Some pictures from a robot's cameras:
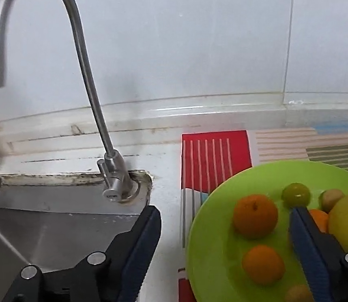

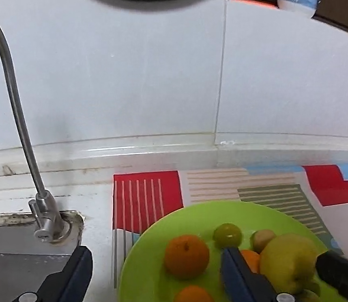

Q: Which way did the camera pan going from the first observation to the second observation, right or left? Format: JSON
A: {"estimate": "right"}
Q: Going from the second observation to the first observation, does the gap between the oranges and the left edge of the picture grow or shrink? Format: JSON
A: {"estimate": "grow"}
